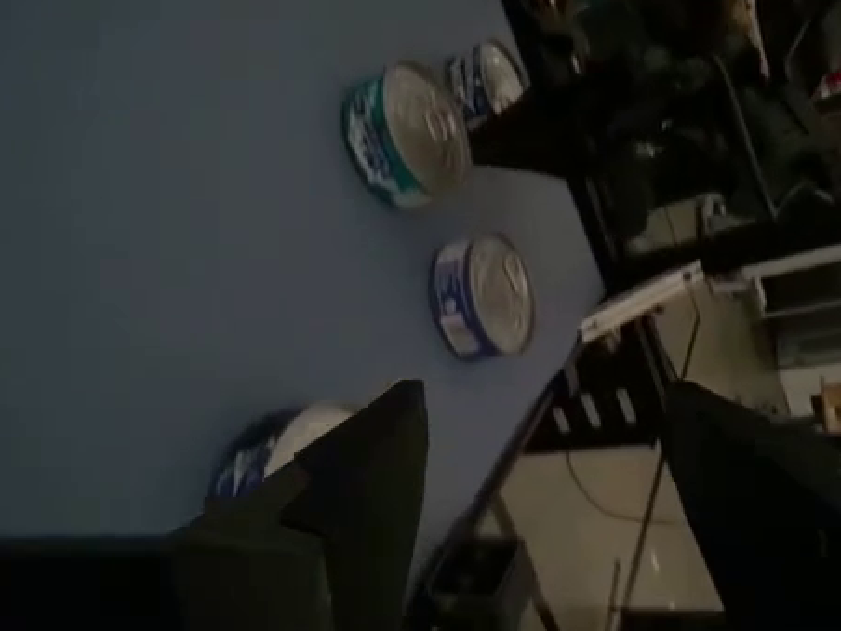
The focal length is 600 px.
### If the blue-and-red labelled can at column 480, row 293 were shoved straight toward the blue-labelled can at column 287, row 429, which way would it slide in the camera's view, right or left?
1) left
2) right
1

### If the blue-labelled can at column 287, row 429 were spun around to face directly away from the blue-and-red labelled can at column 480, row 293, which side of the picture would it be facing, right or left?
1) right
2) left
2

